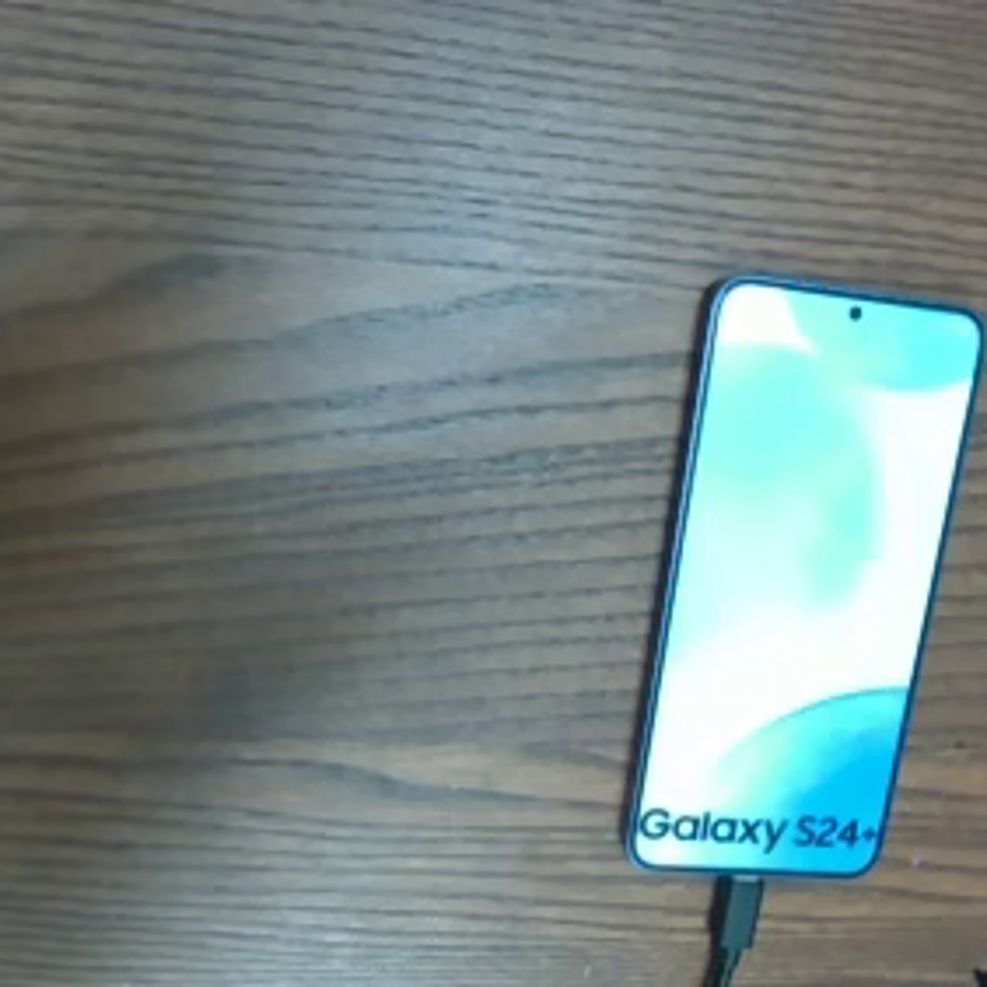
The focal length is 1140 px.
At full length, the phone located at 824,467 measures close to 156 millimetres.
